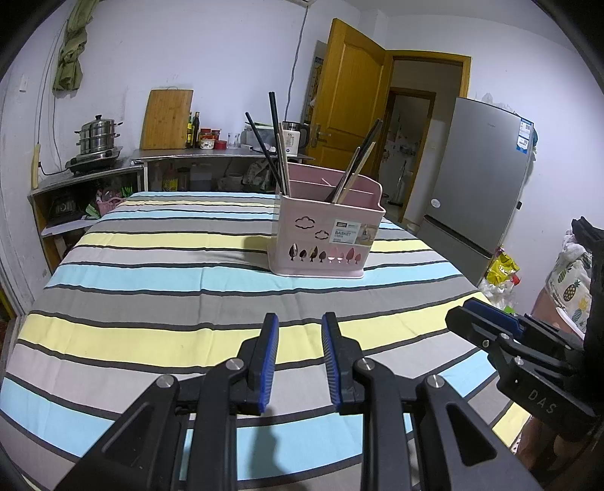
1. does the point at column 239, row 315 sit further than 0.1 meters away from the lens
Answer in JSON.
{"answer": true}
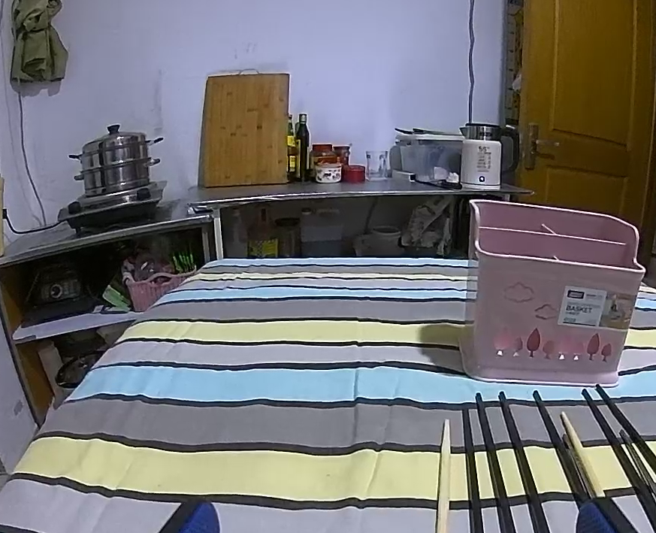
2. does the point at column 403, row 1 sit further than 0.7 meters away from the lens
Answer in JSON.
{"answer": true}
